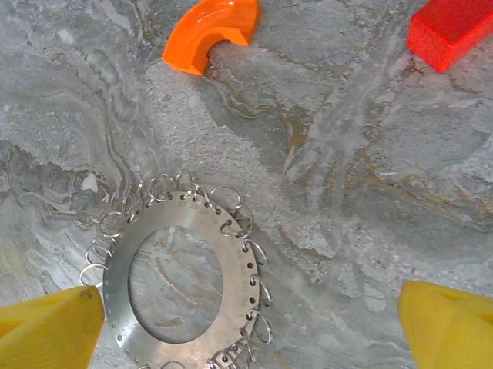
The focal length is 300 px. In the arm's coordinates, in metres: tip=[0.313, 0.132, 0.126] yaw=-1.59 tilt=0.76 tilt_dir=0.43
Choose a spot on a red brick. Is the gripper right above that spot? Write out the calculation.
Red brick: at (454, 31)
Going straight down, the gripper lands at: (315, 274)
Offset right in the image ~ 0.089 m
Offset up in the image ~ 0.127 m
Image right, in the arm's axes = (cos(yaw), sin(yaw)) = (cos(-1.59), sin(-1.59)) = (-0.019, -1.000)
Image up, in the arm's axes = (-sin(yaw), cos(yaw)) = (1.000, -0.019)
Move = offset right * image right + offset up * image up = 0.089 * (-0.019, -1.000) + 0.127 * (1.000, -0.019) = (0.125, -0.091) m
New position = tip + move = (0.313, 0.132) + (0.125, -0.091) = (0.438, 0.041) m
Length of the move = sqrt(0.125**2 + (-0.091)**2) = 0.155 m
Lined up (within 0.02 m)? 0.155 >= 0.02, so no
